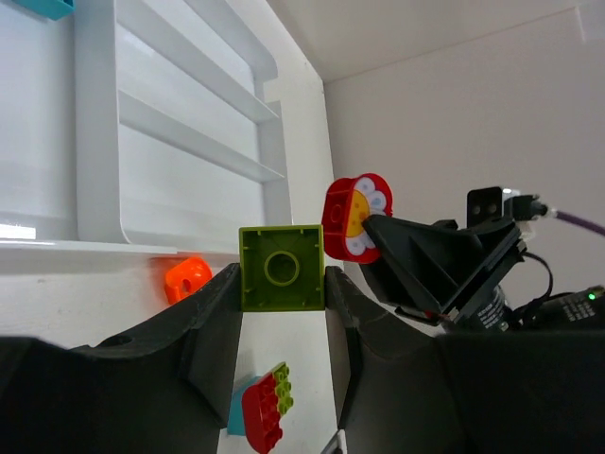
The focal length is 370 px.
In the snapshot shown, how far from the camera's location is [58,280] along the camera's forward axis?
21.5cm

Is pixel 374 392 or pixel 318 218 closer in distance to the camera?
pixel 374 392

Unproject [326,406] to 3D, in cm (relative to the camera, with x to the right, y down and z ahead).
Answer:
(3.5, 27.5, 58.3)

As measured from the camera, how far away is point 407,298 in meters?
0.287

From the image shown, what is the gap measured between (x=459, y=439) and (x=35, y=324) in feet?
0.768

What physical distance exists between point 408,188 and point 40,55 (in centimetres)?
68.6

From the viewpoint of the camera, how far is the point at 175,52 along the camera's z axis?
1.059 ft

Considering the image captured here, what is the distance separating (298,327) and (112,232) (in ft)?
1.152

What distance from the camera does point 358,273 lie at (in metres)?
0.803

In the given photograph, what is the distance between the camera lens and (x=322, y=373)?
1.919 ft

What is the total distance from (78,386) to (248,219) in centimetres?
38.8

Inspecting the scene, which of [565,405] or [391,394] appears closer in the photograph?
[565,405]

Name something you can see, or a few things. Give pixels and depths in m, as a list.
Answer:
- lime green brick (282, 268): 0.146 m

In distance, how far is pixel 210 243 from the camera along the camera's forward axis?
0.354 meters

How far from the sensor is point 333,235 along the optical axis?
0.252 meters

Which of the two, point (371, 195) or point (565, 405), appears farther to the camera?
point (371, 195)

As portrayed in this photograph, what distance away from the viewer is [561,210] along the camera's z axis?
686 millimetres

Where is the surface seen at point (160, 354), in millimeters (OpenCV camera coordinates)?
(-24, 20, 61)
